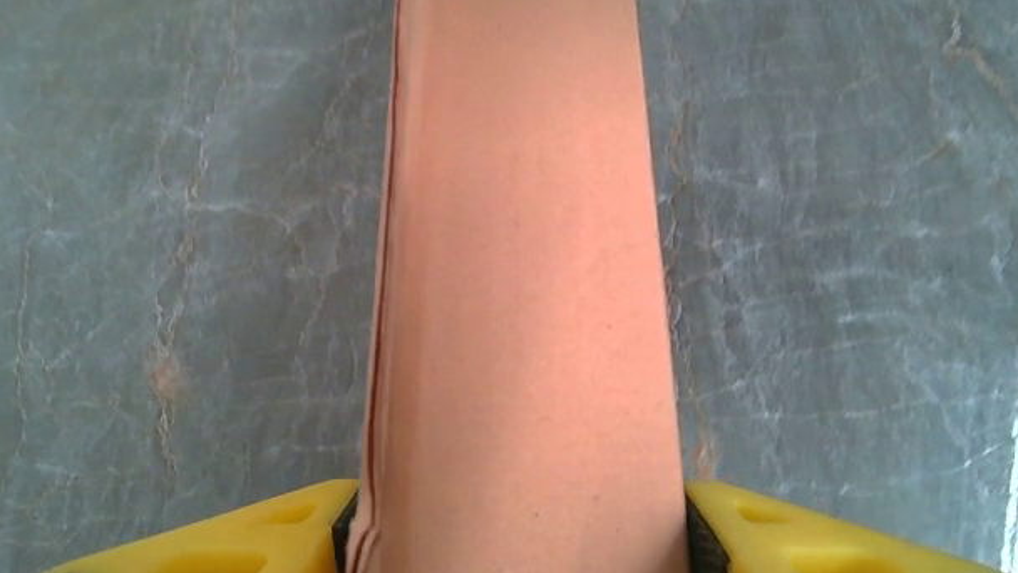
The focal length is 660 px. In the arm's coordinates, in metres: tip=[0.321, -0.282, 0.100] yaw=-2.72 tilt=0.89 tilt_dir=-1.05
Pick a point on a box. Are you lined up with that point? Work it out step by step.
Box: at (513, 282)
Where the gripper would land if lowered vertically: (522, 510)
Error right in the image ≈ 0.001 m
Error up in the image ≈ 0.029 m
Image right, in the arm's axes = (cos(yaw), sin(yaw)) = (cos(-2.72), sin(-2.72)) = (-0.912, -0.409)
Image up, in the arm's axes = (-sin(yaw), cos(yaw)) = (0.409, -0.912)
Move = error right × image right + error up × image up = 0.001 × (-0.912, -0.409) + 0.029 × (0.409, -0.912) = (0.011, -0.027) m
Goal = tip + move = (0.321, -0.282) + (0.011, -0.027) = (0.332, -0.309) m
Distance to move = √(0.011² + (-0.027)²) = 0.029 m
Lined up (within 0.02 m)? 0.029 ≥ 0.02, so no
